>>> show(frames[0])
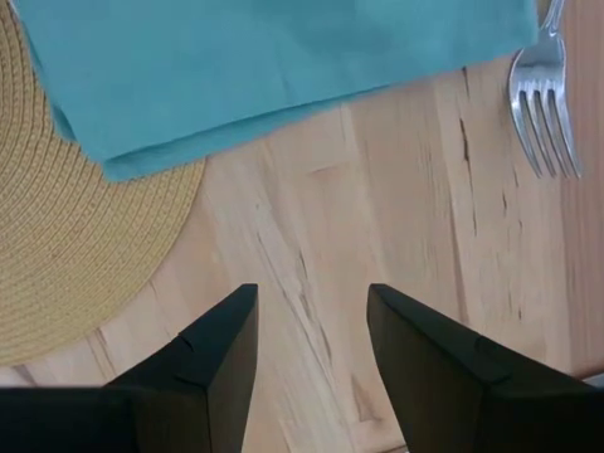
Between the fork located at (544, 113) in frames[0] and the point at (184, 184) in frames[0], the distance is 189 millimeters.
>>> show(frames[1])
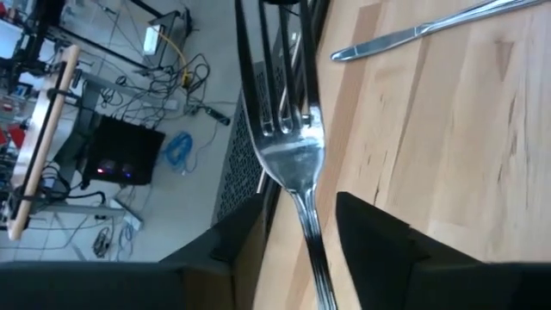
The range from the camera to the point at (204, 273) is 40 millimeters.
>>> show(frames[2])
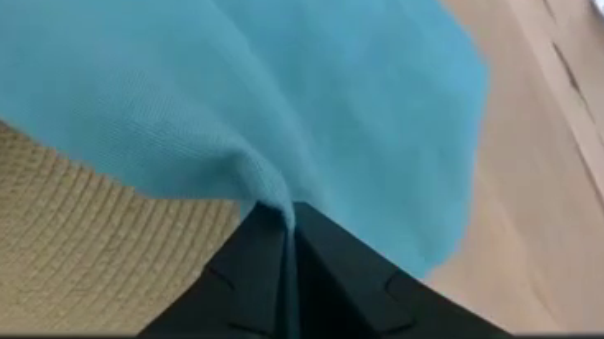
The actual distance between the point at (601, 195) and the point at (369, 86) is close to 115 millimeters.
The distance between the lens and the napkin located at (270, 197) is 106 millimeters.
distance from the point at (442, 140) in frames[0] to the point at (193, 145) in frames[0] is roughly 130 millimeters
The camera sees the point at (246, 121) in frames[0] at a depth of 208 millimeters.
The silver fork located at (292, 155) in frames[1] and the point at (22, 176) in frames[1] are 2211 millimeters apart.
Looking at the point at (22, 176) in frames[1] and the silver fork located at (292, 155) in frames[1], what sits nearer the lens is the silver fork located at (292, 155) in frames[1].
